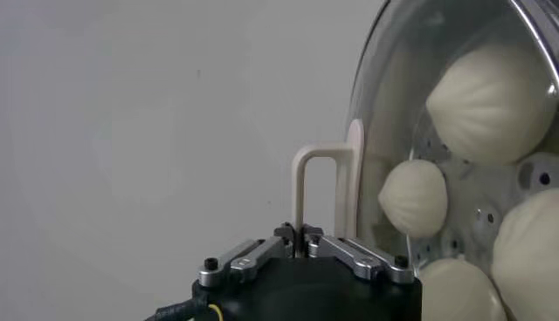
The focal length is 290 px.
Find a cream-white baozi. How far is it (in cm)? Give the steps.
Position in the image: (412, 195)
Opposite edges: (408, 160), (417, 237)
Span in pixels = √((417 − 408)² + (237 − 160)²) = 78 px
True span ≈ 7.7 cm
Depth = focal length × true span / span in pixels = 290 × 7.7 / 78 = 28.6 cm
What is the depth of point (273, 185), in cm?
53.4
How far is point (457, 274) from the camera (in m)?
0.212
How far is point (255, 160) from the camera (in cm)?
52.9
